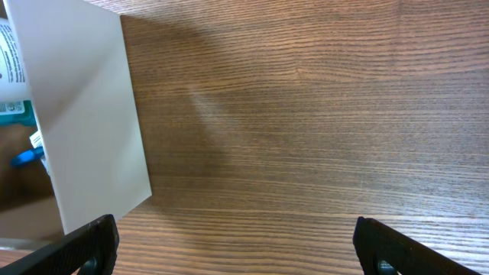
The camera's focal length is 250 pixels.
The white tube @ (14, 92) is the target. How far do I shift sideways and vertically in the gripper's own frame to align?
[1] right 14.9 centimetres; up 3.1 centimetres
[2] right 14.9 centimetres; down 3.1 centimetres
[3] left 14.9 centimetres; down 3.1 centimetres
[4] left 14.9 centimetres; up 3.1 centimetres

4

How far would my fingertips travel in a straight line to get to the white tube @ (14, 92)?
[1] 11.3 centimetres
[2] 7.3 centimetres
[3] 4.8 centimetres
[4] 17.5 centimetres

4

